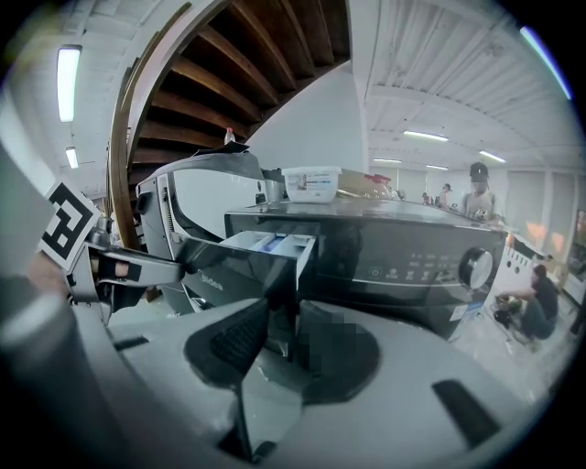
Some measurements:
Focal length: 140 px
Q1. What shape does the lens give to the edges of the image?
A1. The fisheye lens leaves dark, rounded corners around the view.

Q2. The drawer @ x=266, y=246 — depth? No need to be exact. Tell me briefly.
A2. Looks like 242 millimetres.

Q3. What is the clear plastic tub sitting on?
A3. On top of the dark machine

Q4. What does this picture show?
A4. A fisheye view from a gripper in front of a dark washing machine with its detergent drawer pulled out, in a bright room with a wooden staircase and several people in the background.

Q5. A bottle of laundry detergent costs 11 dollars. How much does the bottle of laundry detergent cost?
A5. It costs 11 dollars.

